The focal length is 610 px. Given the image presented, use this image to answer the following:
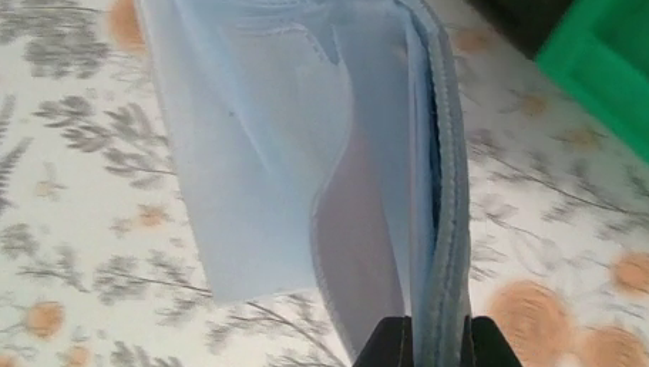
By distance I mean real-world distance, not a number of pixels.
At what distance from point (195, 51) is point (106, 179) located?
21.3 centimetres

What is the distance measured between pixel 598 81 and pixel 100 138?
0.832ft

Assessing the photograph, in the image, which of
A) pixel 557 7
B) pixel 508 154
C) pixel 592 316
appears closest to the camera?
pixel 557 7

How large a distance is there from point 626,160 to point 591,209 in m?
0.03

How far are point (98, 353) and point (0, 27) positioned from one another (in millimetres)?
192

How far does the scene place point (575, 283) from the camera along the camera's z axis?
269 mm

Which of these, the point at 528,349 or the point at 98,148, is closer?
the point at 528,349

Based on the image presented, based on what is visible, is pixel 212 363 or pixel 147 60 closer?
pixel 212 363

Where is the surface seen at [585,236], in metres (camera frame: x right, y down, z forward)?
(0.121, 0.025, 0.271)

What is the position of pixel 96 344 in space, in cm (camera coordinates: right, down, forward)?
(-10.7, 7.7, 32.4)

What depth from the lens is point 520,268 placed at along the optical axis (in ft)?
0.91

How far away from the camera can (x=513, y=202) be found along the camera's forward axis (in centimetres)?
28.3

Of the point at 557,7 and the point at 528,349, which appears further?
the point at 528,349

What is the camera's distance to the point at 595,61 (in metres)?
0.24

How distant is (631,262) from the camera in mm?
264

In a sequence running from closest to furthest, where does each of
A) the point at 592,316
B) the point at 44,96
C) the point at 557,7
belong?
the point at 557,7, the point at 592,316, the point at 44,96

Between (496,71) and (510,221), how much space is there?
0.07m

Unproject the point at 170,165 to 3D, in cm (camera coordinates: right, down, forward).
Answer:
(-7.7, -1.0, 33.1)

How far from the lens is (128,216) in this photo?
1.089ft

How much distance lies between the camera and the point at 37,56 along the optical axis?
0.36m

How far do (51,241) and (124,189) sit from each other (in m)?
0.04

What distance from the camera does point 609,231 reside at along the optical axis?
0.27m

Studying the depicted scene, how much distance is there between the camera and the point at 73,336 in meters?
0.33
